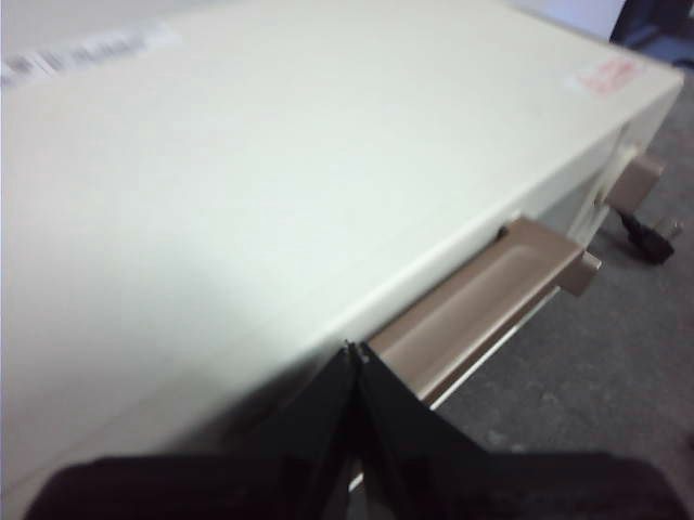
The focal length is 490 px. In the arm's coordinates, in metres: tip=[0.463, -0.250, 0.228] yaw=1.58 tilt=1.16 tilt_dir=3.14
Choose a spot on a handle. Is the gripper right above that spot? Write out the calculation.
Handle: pixel (488, 298)
Where the gripper would land: (358, 381)
Gap right in the image ≈ 0.043 m
Gap up in the image ≈ 0.041 m
Image right, in the arm's axes = (cos(yaw), sin(yaw)) = (cos(1.58), sin(1.58)) = (-0.009, 1.000)
Image up, in the arm's axes = (-sin(yaw), cos(yaw)) = (-1.000, -0.009)
Move = gap right * image right + gap up * image up = 0.043 * (-0.009, 1.000) + 0.041 * (-1.000, -0.009) = (-0.041, 0.043) m
New position = tip + move = (0.463, -0.250) + (-0.041, 0.043) = (0.422, -0.207) m
Length of the move = sqrt((-0.041)^2 + 0.043^2) = 0.059 m
Lined up (within 0.02 m)? 0.059 >= 0.02, so no
